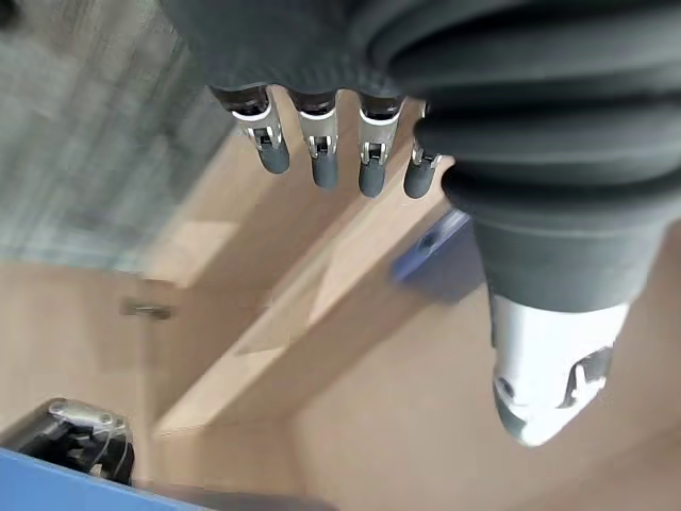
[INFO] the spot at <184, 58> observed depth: 57.5 centimeters.
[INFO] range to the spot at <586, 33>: 3.9 centimeters.
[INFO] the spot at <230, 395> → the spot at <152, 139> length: 50.4 centimeters.
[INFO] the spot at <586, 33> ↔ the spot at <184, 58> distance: 70.4 centimeters.
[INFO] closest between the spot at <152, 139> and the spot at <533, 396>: The spot at <533, 396>.
